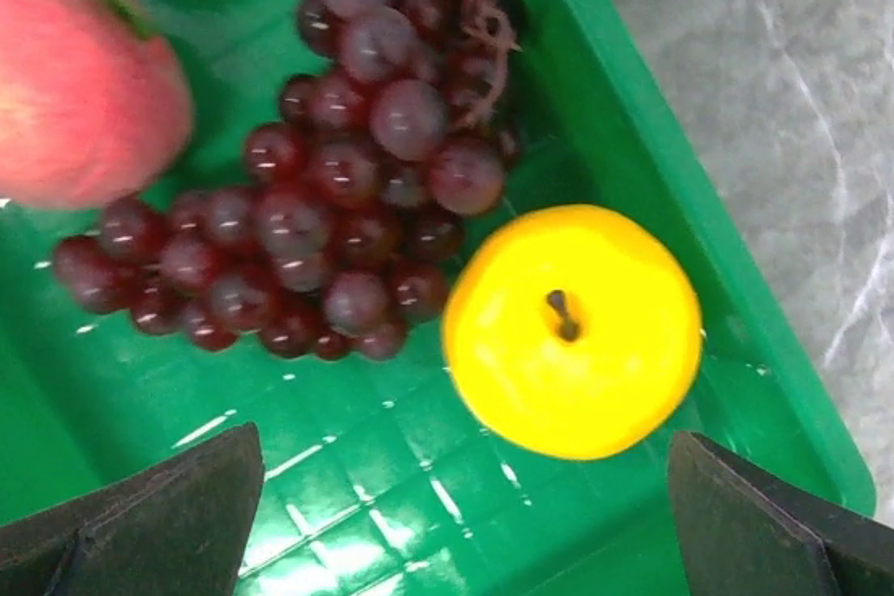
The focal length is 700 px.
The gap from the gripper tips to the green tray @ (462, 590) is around 14.0 cm.
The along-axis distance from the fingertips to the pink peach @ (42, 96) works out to 8.8 cm.
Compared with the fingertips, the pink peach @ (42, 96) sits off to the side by 11.3 cm left.
